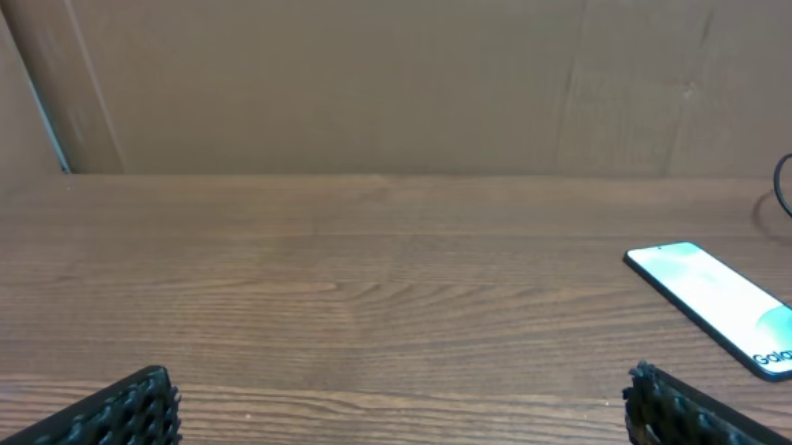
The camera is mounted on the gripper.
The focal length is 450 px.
<question>distance gripper fingertips→the phone?
Options: 12.0 centimeters | 36.0 centimeters | 20.8 centimeters</question>
<answer>36.0 centimeters</answer>
